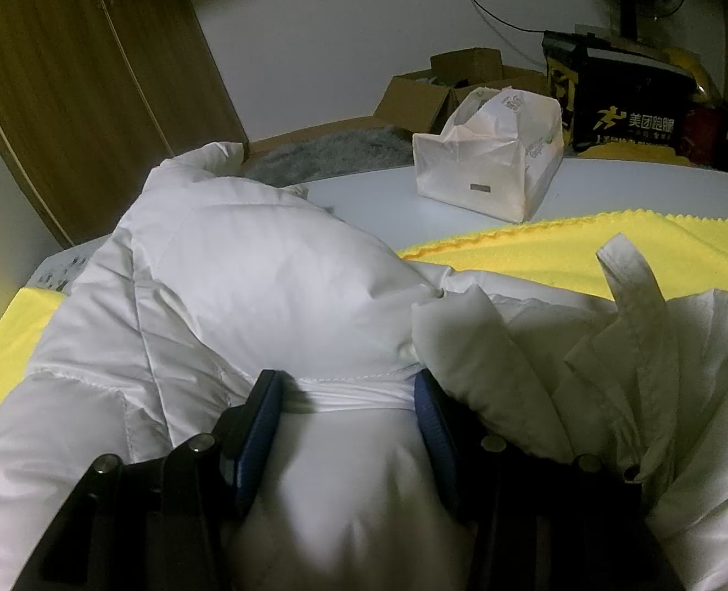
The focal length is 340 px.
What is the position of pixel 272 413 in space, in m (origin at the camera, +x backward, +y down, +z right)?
(-0.113, 0.042, -0.032)

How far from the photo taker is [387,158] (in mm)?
1294

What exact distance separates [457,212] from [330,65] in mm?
1594

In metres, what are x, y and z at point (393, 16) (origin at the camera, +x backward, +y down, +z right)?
(-1.177, -1.295, 0.160)

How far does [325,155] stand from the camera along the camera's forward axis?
1.468 meters

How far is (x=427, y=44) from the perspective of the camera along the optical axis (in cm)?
127.1

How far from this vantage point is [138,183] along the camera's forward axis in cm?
95.7

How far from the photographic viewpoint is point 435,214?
0.268 meters

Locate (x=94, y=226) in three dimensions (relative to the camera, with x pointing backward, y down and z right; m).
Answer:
(-0.776, -0.214, -0.812)

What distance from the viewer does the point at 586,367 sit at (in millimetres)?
120

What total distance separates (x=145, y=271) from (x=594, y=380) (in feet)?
0.753

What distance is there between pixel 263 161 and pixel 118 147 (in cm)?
86.5

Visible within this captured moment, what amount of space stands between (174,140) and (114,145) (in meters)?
0.342

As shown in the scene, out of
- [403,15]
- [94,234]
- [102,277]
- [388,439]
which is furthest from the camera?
[403,15]

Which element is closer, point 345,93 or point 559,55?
point 559,55

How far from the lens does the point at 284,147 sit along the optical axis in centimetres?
169.0

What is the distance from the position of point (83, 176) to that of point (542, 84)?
162.5 centimetres

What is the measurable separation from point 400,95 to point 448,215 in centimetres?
101.6

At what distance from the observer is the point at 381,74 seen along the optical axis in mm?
1430

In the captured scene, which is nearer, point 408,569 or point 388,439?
point 408,569

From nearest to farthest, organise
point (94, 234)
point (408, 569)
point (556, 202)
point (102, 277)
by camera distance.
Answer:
point (408, 569), point (102, 277), point (556, 202), point (94, 234)

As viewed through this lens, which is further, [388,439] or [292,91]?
[292,91]

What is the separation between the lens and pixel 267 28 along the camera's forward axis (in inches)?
49.34
